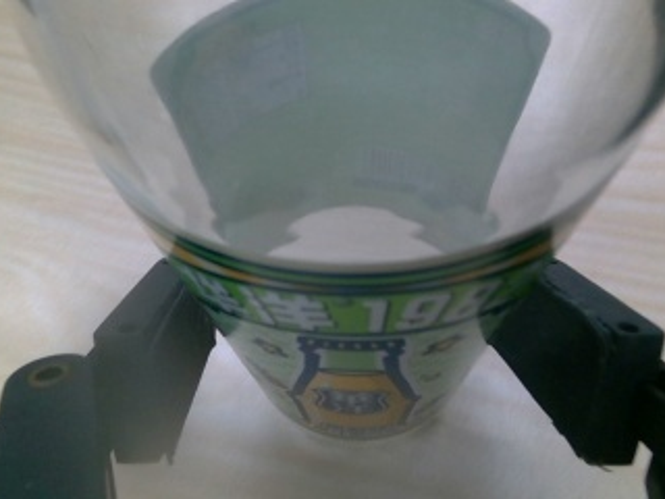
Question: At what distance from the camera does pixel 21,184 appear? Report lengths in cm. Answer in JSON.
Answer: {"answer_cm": 18.9}

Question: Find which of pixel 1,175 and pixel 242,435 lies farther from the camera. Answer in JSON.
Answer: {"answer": "pixel 1,175"}

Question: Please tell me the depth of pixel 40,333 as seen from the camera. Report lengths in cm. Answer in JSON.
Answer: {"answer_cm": 15.2}

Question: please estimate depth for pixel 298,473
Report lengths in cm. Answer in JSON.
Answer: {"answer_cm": 12.8}

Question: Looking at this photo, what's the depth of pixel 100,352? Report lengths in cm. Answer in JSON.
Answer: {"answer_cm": 6.7}

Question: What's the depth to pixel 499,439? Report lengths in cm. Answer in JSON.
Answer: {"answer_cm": 13.1}

